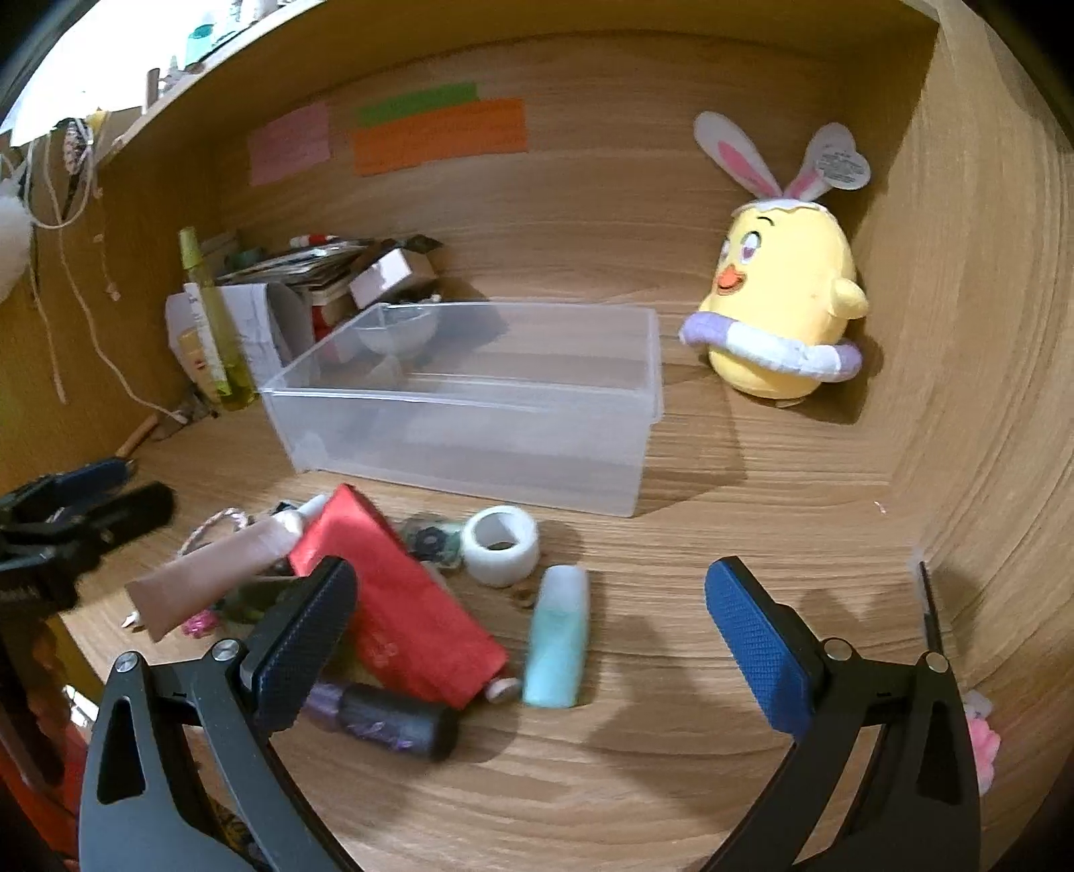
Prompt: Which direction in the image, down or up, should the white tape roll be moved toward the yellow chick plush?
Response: up

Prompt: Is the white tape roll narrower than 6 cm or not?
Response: Yes

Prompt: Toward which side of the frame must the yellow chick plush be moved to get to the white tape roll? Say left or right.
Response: left

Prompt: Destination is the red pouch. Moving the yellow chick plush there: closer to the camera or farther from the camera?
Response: closer

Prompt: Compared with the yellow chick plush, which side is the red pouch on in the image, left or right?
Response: left

